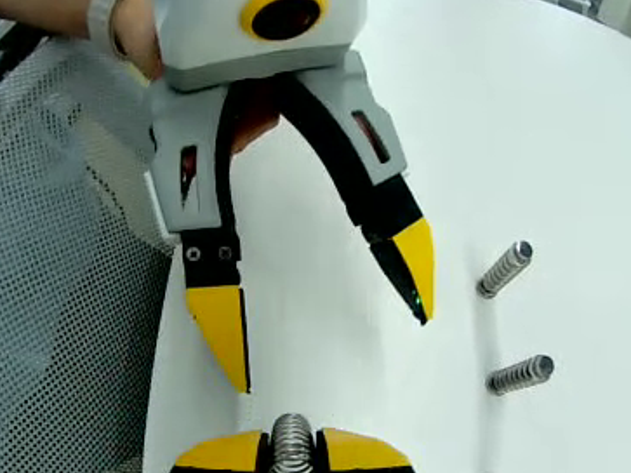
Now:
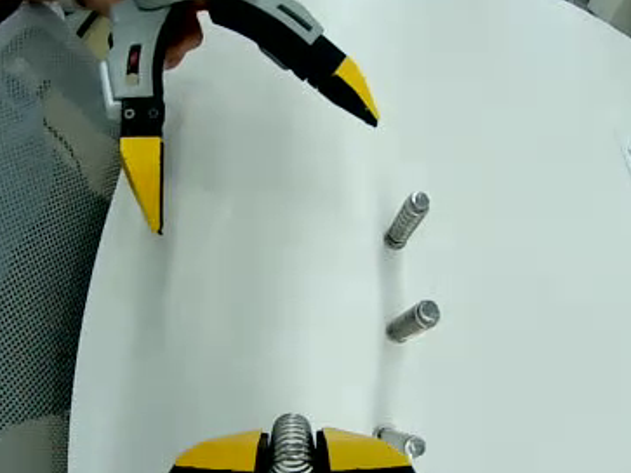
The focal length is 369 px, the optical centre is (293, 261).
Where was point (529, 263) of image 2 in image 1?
[603, 299]
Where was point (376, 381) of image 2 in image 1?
[479, 437]
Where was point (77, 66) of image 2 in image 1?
[124, 103]
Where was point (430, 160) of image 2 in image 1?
[506, 201]
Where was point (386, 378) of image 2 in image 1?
[489, 432]
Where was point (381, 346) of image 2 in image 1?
[481, 399]
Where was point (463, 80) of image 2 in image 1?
[520, 114]
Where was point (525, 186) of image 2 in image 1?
[592, 220]
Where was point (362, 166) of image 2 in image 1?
[444, 211]
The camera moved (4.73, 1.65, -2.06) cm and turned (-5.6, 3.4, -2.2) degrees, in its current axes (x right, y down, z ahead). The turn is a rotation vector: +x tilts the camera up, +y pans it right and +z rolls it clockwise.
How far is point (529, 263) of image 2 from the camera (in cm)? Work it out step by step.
Same point in image 1: (603, 299)
Lens distortion: too large to triangulate
Depth by eye ≈ 26.5 cm
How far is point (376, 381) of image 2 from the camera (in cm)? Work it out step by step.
Same point in image 1: (479, 437)
Lens distortion: too large to triangulate
Depth by eye ≈ 23.1 cm
